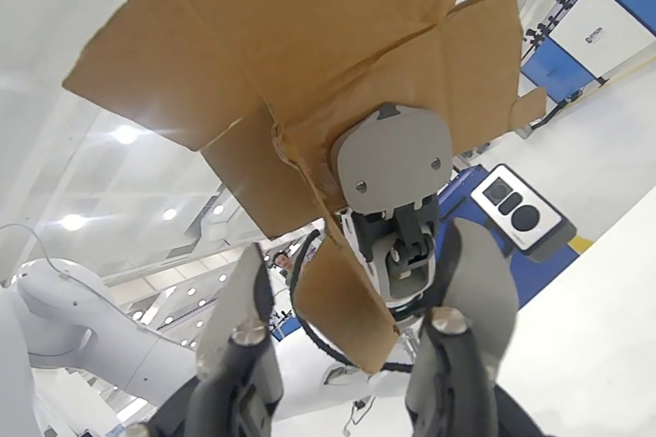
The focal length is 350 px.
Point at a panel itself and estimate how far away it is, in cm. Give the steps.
Position in the image: (596, 32)
Edges: (571, 8), (627, 58)
Apparent span = sqrt((627 - 571)^2 + (58 - 8)^2) = 75 px
Actual span: about 84.0 cm
Depth = focal length * actual span / apparent span = 350 * 84.0 / 75 = 392.0 cm
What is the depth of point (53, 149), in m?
3.798
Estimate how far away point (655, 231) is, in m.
0.483
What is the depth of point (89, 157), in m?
4.073
